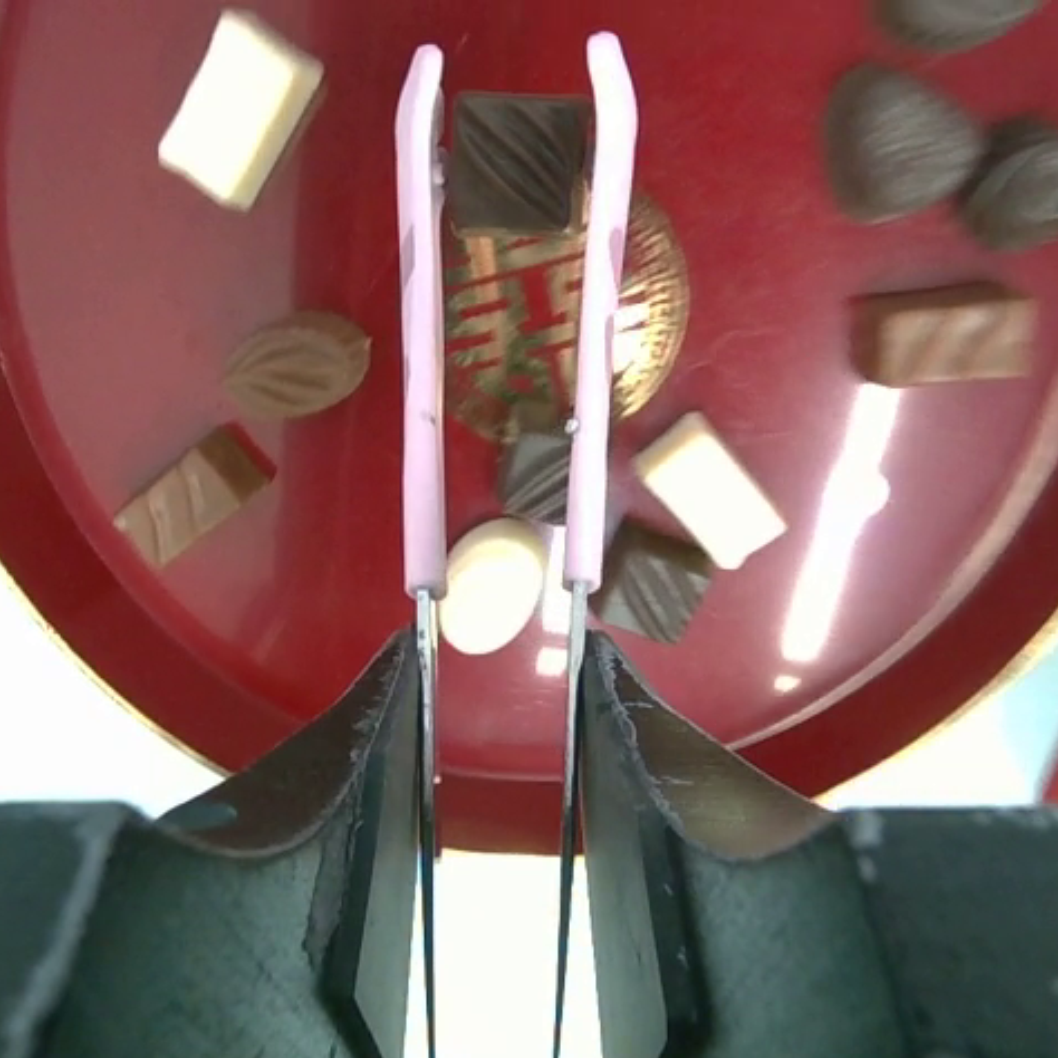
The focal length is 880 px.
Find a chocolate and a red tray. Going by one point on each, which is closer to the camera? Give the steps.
Chocolate: at (900, 146), depth ≈ 18.6 cm
Red tray: at (72, 295), depth ≈ 21.9 cm
Compare the depths: 18.6 < 21.9
Closer: chocolate
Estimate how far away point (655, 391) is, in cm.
22.1
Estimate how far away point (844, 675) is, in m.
0.248
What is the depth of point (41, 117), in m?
0.204
